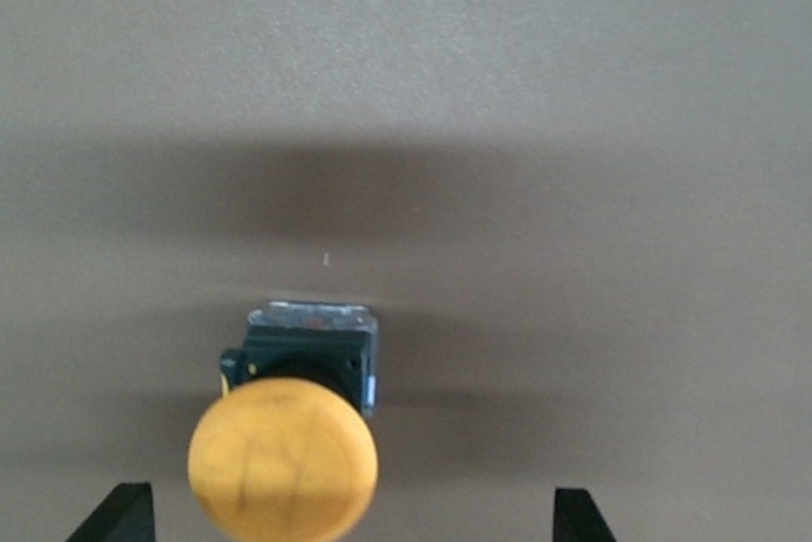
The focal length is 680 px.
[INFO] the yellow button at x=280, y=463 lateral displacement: 1.4 centimeters to the left
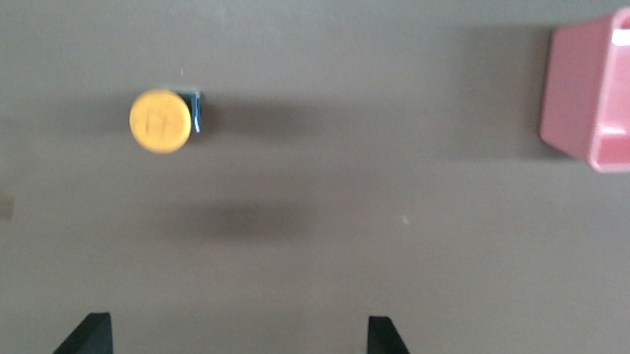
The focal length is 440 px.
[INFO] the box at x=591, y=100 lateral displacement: 23.6 centimeters to the right
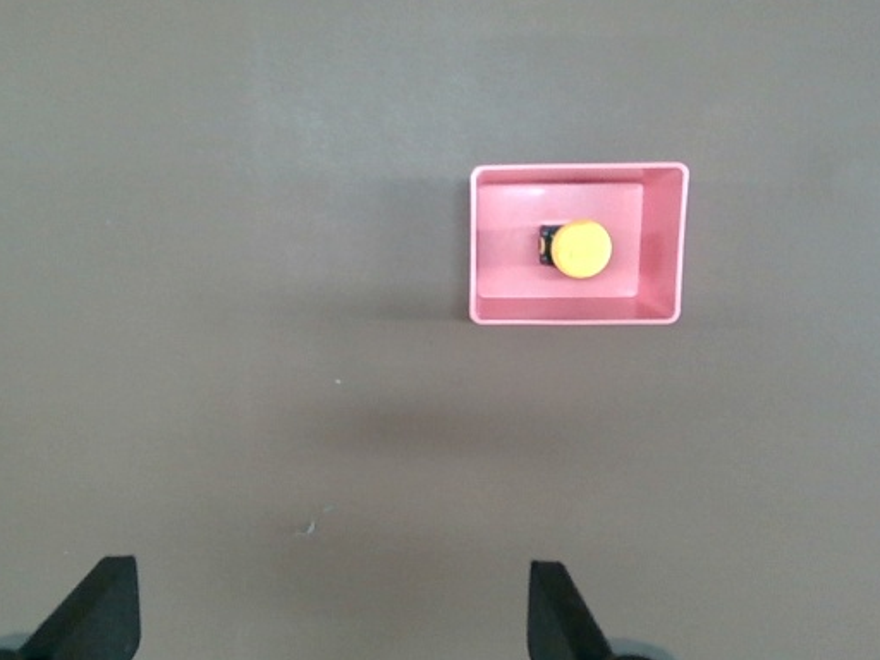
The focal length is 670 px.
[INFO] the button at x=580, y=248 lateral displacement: 14.4 centimeters to the right
